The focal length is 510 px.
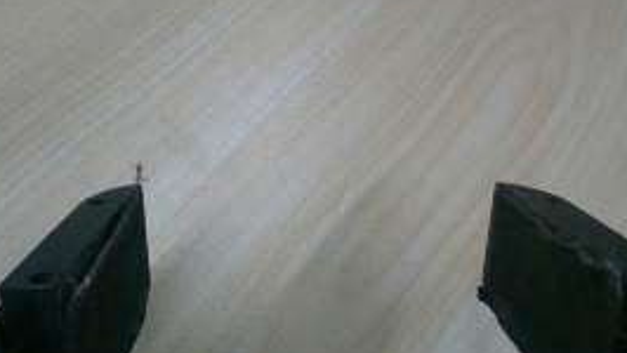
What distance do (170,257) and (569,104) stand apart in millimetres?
126

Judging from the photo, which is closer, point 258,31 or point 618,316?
point 618,316

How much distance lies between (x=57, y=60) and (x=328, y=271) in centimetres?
9.0

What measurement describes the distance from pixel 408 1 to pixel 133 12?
0.086 metres

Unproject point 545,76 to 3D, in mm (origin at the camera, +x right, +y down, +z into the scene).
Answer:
(72, -31, 164)

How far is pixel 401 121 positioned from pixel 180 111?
61mm

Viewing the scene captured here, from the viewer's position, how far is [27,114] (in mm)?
124

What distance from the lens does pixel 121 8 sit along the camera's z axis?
0.469ft

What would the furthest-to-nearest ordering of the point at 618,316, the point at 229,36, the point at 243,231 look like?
the point at 229,36 > the point at 243,231 > the point at 618,316

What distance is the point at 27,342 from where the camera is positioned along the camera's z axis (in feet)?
0.200

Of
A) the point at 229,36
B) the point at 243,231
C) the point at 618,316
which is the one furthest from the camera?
the point at 229,36

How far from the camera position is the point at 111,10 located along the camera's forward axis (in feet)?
0.466

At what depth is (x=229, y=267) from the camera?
11.9 centimetres

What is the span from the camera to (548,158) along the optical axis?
151mm

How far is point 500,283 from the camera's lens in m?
0.095

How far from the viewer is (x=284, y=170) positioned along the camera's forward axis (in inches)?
5.21

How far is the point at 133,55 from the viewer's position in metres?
0.137

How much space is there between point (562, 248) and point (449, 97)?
8.3cm

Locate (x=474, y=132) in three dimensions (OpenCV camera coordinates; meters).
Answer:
(0.046, -0.012, 0.150)

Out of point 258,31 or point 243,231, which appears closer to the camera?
point 243,231

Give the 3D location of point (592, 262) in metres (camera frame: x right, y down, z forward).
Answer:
(0.038, 0.012, 0.072)

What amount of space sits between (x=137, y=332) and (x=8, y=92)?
7.1 cm

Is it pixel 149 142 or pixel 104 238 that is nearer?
pixel 104 238
